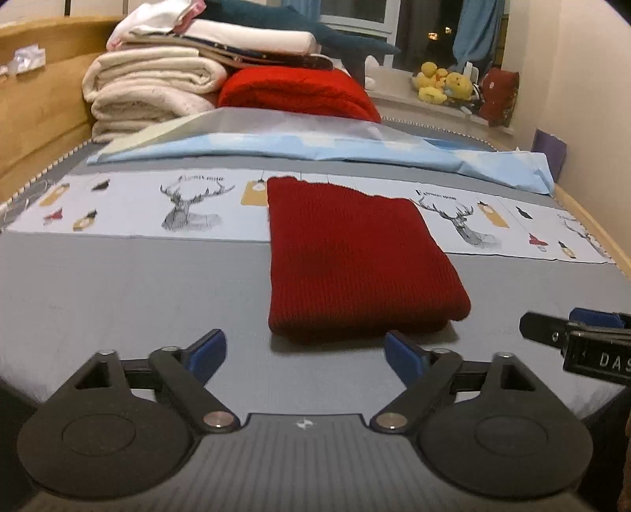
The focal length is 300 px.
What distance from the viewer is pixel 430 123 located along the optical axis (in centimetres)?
138.2

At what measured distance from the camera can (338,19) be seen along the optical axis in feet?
5.416

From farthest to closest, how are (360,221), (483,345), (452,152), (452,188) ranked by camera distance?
1. (452,152)
2. (452,188)
3. (360,221)
4. (483,345)

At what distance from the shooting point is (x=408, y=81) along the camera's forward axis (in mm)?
1877

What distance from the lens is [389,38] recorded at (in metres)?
1.742

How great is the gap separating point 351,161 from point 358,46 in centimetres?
53.6

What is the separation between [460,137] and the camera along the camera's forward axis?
4.361 ft

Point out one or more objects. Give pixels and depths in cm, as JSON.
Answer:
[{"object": "folded dark red knit", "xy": [351, 260], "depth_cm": 38.1}, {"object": "grey bed", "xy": [118, 292], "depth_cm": 38.7}]

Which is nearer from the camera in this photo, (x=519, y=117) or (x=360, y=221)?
(x=360, y=221)

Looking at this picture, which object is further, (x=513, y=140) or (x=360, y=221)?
(x=513, y=140)

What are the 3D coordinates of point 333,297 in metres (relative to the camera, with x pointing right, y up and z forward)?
(0.030, -0.038, 0.341)

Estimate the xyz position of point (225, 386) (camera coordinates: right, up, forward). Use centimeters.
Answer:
(-9.2, -13.7, 30.4)

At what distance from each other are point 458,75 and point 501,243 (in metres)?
1.327

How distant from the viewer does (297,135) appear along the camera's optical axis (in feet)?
3.056

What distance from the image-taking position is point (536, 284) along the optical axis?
479 millimetres

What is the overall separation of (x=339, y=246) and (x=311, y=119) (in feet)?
2.342

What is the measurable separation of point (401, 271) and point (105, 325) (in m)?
0.413

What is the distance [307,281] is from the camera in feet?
1.176
